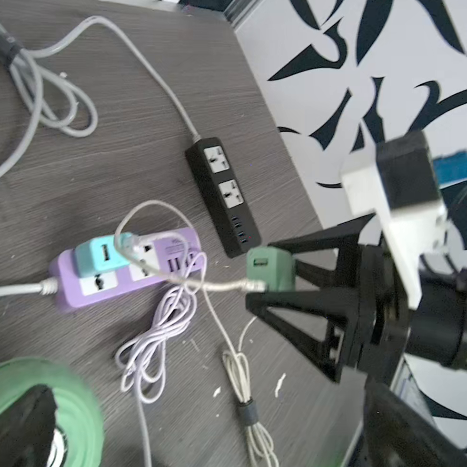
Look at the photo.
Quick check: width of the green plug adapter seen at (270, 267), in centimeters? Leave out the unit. 3.1
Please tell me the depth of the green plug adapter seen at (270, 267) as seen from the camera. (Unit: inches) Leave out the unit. 9.3
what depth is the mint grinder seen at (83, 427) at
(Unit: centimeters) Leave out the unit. 17.9
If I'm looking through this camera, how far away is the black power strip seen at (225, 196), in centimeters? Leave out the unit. 43.9
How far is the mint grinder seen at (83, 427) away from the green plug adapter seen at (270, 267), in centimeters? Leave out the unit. 15.2
